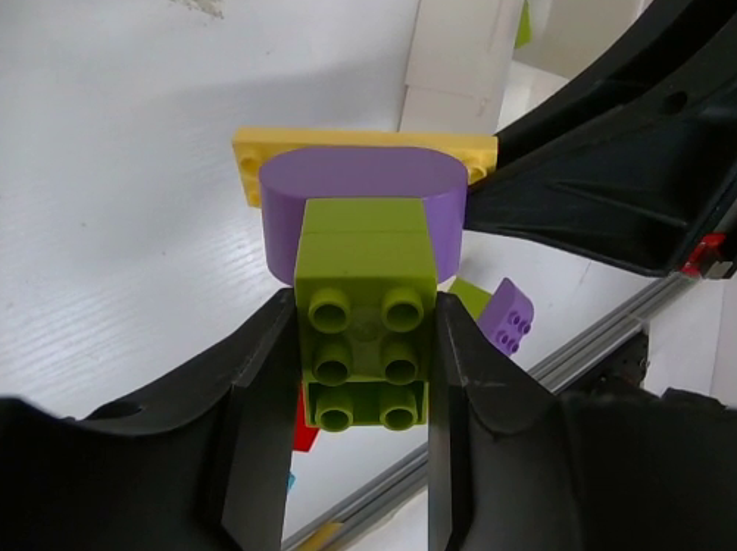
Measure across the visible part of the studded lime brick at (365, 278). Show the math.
Actual span ~ 5.8 cm
Endpoints: (365, 199), (365, 423)
Span in pixels = 423 - 199 = 224 px
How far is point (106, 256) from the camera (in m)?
0.307
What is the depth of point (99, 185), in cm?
29.5
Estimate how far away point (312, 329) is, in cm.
13.4
